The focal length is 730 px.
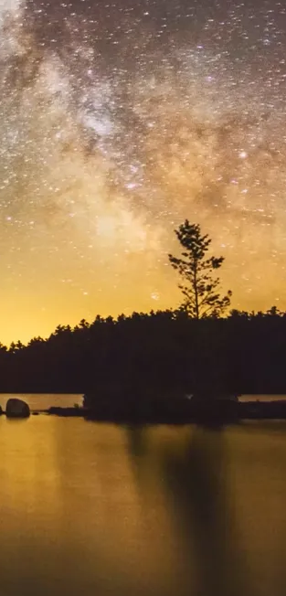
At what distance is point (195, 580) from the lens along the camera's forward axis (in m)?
11.1

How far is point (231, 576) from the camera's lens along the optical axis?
11307mm

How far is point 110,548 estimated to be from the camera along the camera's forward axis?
13271 mm

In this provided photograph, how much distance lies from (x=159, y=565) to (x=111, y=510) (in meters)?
5.29

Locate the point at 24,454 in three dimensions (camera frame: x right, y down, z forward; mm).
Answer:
(-4948, 6543, 30759)

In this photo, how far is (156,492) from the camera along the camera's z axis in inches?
765

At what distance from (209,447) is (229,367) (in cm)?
4134

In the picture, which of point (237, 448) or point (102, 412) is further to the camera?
point (102, 412)

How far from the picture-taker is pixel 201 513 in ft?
53.2

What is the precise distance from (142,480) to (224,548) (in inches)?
359

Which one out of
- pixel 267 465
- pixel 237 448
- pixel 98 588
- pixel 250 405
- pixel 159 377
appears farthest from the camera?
pixel 159 377

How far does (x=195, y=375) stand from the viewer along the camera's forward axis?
54003 millimetres

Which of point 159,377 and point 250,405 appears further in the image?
point 159,377

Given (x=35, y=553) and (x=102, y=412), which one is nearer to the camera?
(x=35, y=553)

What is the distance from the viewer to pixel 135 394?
50144 mm

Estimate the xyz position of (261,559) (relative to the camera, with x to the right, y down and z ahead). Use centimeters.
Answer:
(198, 436, 1231)

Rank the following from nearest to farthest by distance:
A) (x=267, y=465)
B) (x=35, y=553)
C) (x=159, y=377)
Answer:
(x=35, y=553)
(x=267, y=465)
(x=159, y=377)

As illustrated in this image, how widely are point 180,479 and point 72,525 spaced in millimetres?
6553

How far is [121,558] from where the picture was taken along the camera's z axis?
493 inches

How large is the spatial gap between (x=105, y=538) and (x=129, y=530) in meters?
0.87

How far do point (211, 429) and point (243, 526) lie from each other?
2462 centimetres

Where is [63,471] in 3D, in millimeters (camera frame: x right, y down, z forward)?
(-2725, 5950, 25323)

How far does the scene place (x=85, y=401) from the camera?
57740 mm
